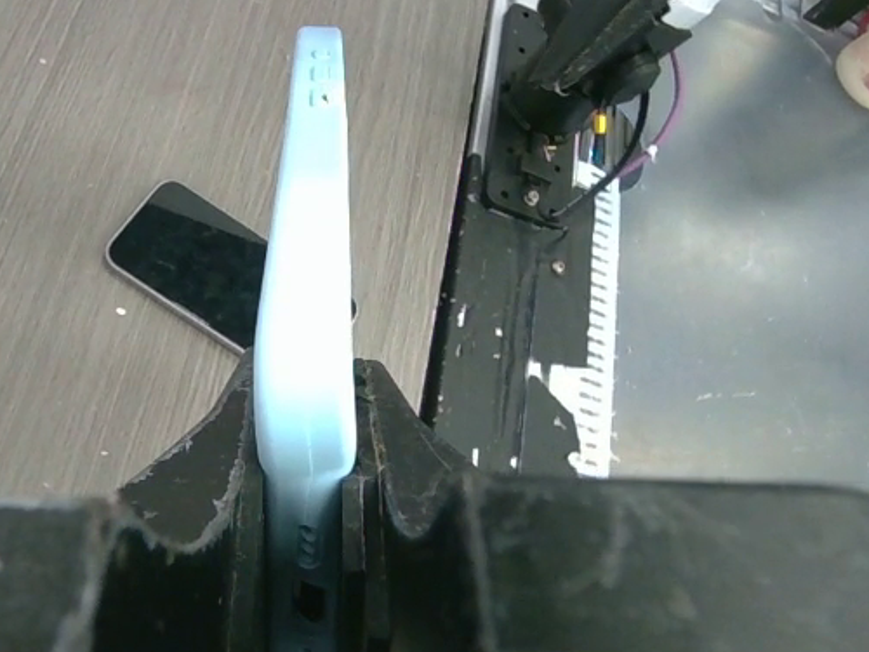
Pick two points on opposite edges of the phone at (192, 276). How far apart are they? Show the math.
True size ≈ 6.9 cm
Endpoints: (171, 308), (231, 218)
Apparent size = sqrt((231 - 171)^2 + (308 - 218)^2) = 108 px
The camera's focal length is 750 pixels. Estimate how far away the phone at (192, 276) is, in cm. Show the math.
Depth = focal length * true size / apparent size = 750 * 6.9 / 108 = 47.9 cm
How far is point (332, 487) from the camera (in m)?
0.089
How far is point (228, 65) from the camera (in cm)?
52.1
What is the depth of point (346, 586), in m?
0.084
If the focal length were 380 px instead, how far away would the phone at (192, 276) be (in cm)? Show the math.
Depth = focal length * true size / apparent size = 380 * 6.9 / 108 = 24.3 cm
